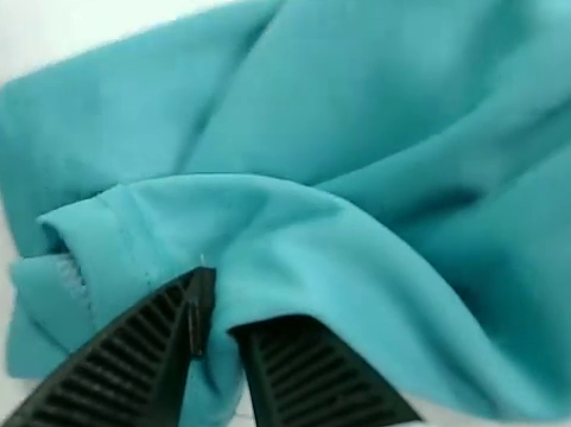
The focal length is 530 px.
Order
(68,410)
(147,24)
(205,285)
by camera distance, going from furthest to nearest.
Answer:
(147,24) > (205,285) > (68,410)

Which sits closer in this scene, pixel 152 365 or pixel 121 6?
pixel 152 365

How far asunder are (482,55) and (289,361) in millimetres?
82

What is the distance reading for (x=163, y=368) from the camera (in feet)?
0.312

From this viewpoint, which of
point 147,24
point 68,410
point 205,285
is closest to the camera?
point 68,410

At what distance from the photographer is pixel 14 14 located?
0.513ft

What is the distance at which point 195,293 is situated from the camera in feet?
0.379

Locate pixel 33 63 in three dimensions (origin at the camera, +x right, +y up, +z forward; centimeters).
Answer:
(-7.5, 4.5, 15.5)

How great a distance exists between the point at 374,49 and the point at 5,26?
4.35 inches

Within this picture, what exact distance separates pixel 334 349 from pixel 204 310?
0.030m

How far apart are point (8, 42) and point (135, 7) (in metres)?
0.042

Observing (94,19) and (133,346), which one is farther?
(94,19)

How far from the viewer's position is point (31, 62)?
15.5cm

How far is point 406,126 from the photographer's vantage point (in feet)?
0.425

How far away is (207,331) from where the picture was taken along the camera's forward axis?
116 millimetres

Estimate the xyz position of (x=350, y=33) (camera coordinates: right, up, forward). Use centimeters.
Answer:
(1.5, 4.2, 12.6)

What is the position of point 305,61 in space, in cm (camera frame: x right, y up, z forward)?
(0.5, 3.6, 12.7)

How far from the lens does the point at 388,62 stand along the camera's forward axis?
127mm

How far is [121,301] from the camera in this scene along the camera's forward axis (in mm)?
123

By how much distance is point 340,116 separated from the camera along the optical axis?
0.424ft
